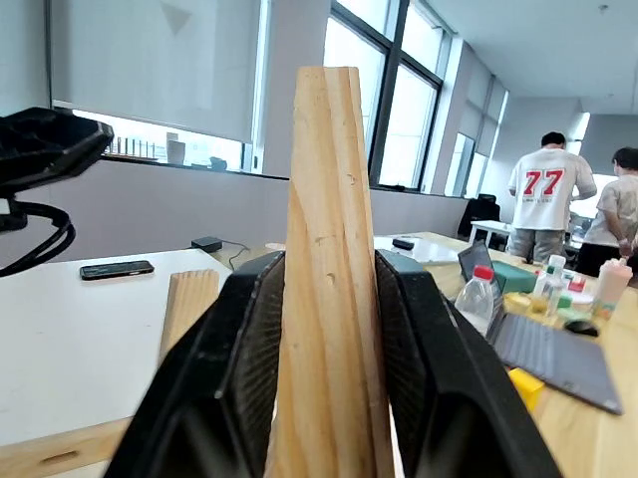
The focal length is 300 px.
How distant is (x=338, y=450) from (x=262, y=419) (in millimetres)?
23

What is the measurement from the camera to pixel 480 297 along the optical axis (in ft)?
1.774

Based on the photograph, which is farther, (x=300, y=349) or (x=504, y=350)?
(x=504, y=350)

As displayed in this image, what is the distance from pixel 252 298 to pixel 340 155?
0.061 meters

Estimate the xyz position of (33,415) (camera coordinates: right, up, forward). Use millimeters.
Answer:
(-354, -205, 359)

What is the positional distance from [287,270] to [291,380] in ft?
0.101

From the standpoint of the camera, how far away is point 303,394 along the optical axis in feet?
0.258

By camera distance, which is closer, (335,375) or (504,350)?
(335,375)

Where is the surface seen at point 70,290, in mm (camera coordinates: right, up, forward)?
(-564, -97, 663)

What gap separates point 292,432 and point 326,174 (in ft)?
0.251

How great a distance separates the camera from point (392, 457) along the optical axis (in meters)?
0.077

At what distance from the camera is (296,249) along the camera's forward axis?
9.4cm

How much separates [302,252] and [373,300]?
2.6cm

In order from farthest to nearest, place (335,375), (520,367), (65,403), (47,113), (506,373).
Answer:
1. (520,367)
2. (65,403)
3. (47,113)
4. (335,375)
5. (506,373)

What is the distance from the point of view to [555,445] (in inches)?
18.19

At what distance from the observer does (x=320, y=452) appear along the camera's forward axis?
0.074 m

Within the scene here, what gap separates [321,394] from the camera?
0.256 feet

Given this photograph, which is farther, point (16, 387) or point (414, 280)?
point (16, 387)

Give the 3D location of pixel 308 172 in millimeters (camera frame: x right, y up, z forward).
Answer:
(-7, 25, 103)

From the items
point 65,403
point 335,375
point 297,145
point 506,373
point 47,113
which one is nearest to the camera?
point 506,373

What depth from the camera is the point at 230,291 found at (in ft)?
0.231

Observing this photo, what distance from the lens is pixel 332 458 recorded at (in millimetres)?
73
